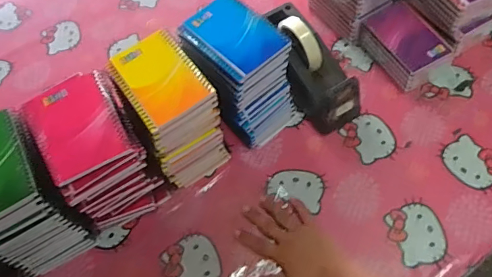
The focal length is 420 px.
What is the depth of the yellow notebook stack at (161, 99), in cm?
59.9
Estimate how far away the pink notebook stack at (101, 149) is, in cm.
57.2
